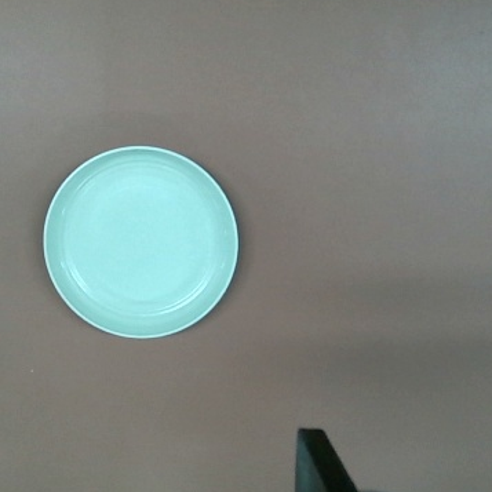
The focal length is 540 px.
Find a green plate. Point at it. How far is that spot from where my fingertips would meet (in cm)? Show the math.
Where the fingertips would meet: pixel (144, 440), depth: about 16.4 cm
Green plate: pixel (141, 229), depth: about 56.2 cm
Ahead = object depth - fingertip depth = 56.2 - 16.4 = 39.8 cm
Right of the fingertips: about -3.0 cm
Down from the fingertips: about -7.7 cm
Straight-line distance = sqrt(ahead^2 + right^2 + down^2) = sqrt(39.8^2 + (-3.0)^2 + (-7.7)^2) = 40.6 cm
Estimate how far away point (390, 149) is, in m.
0.548
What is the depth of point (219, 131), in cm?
54.8
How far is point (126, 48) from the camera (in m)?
0.535
